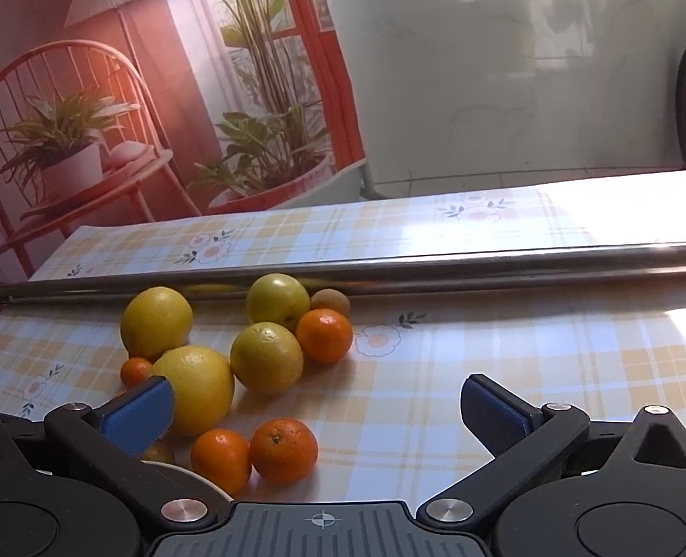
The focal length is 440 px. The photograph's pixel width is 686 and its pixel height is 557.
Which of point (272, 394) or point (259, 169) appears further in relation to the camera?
point (259, 169)

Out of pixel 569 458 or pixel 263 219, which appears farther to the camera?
pixel 263 219

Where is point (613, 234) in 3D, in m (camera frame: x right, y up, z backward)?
(0.231, 0.037, -0.333)

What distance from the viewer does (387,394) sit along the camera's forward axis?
273 mm

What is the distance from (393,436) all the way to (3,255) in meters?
0.973

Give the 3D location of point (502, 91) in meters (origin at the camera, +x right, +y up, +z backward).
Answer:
(0.489, 0.561, -1.220)

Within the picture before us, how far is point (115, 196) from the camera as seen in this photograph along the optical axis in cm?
89.9

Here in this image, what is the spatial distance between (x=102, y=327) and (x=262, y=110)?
2.530ft

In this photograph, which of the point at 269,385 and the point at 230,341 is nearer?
the point at 269,385

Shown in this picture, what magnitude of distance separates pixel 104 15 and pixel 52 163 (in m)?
0.335

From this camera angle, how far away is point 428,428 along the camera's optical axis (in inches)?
9.72

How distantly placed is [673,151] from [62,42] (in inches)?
68.04

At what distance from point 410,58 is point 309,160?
45.2 centimetres

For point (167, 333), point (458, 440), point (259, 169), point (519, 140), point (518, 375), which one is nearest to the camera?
point (458, 440)

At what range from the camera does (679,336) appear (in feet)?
0.780

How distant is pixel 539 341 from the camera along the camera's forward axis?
0.272 m

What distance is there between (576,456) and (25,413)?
0.423 m

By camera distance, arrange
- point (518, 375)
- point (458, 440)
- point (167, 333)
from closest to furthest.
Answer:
1. point (458, 440)
2. point (518, 375)
3. point (167, 333)

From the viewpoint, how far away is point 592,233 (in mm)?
340

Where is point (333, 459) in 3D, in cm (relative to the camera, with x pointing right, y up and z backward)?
(-0.4, -10.4, -24.5)

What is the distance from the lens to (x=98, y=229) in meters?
0.605

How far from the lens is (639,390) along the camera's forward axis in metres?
0.220

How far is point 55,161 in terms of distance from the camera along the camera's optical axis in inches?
31.28
